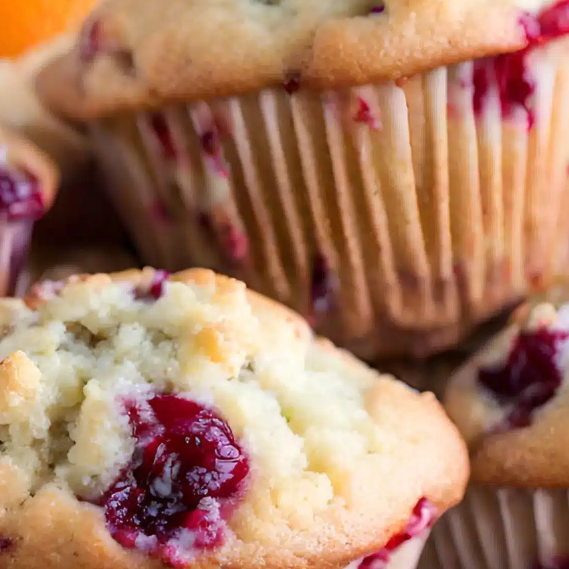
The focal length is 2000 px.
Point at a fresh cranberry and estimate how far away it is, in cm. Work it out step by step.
Location: (175, 479)
Opposite edges: (157, 556), (195, 401)
Span in the image = sqrt((195 - 157)**2 + (556 - 401)**2) = 160 px
Actual span ~ 1.8 cm
Depth = focal length * actual span / span in the image = 2000 * 1.8 / 160 = 22.5 cm
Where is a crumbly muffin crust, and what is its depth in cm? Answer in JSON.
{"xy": [82, 426], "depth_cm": 22.8}
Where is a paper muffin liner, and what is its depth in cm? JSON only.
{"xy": [365, 194], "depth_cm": 26.6}
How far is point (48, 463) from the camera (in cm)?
22.9
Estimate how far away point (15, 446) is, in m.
0.230
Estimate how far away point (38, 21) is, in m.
0.320
